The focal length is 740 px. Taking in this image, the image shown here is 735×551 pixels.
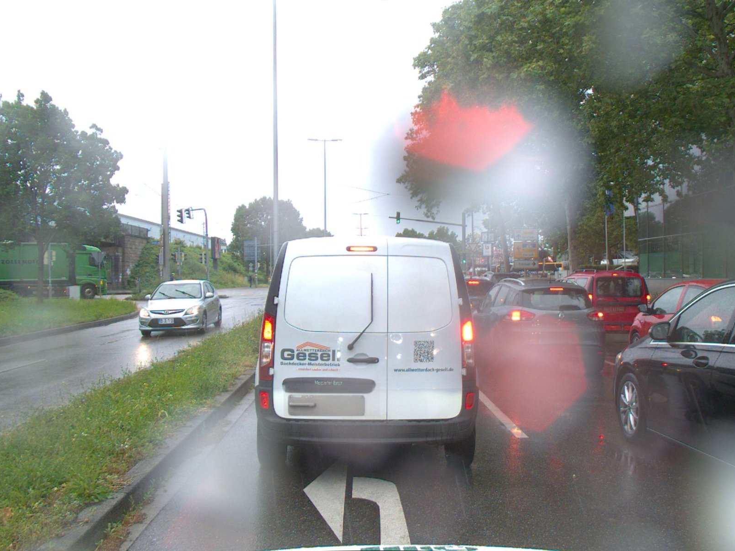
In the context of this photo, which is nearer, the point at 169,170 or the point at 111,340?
the point at 111,340

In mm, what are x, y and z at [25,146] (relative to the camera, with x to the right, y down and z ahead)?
(-13888, -5008, 30339)

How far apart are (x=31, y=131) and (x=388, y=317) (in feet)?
96.0

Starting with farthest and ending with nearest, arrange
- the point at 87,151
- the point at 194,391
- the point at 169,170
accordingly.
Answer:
the point at 169,170 → the point at 87,151 → the point at 194,391

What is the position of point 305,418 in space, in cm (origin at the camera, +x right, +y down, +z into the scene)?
(-46, 100, 544)

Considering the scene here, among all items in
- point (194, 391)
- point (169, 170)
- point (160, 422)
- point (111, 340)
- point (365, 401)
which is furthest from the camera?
point (169, 170)

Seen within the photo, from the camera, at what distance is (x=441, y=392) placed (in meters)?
5.47

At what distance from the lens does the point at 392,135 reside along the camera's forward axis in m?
5.48

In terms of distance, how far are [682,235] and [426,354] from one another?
41530 millimetres

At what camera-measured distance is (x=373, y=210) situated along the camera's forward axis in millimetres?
5472

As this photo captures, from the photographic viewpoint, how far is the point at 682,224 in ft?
141

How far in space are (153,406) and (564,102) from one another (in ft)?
47.0

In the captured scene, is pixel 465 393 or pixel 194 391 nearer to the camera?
pixel 465 393

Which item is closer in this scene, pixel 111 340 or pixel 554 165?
pixel 111 340

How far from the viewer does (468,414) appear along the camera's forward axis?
550 cm

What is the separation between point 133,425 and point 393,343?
241 cm

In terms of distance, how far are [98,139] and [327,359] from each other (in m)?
29.0

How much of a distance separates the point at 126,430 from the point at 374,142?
10.00ft

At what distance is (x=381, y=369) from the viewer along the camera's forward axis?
5468 millimetres

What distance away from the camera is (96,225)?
102 feet

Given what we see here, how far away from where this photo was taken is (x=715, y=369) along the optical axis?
212 inches

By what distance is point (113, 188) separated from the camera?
3179 centimetres

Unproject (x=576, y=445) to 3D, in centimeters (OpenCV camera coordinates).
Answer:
(315, 244, 1114)
